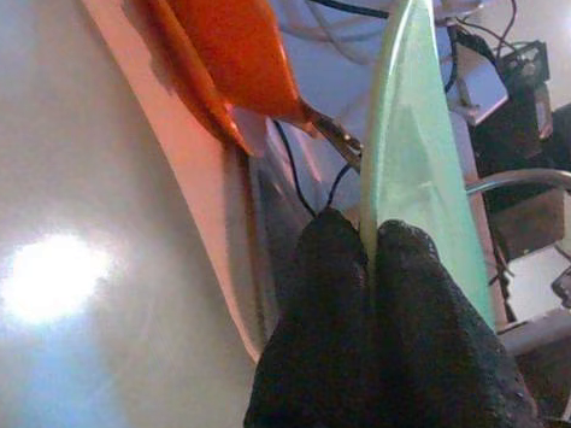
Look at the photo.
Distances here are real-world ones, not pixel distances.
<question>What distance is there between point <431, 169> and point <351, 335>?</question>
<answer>12.7 cm.</answer>
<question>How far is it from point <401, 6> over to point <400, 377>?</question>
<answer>9.2 cm.</answer>
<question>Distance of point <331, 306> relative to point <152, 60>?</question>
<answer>22.4 cm.</answer>
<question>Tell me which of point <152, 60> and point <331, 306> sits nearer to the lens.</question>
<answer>Point <331, 306>.</answer>
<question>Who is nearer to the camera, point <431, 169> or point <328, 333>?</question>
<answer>Point <328, 333>.</answer>
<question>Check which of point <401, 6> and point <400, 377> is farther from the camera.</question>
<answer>Point <401, 6>.</answer>
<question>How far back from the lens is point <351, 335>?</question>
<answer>6.4 cm.</answer>
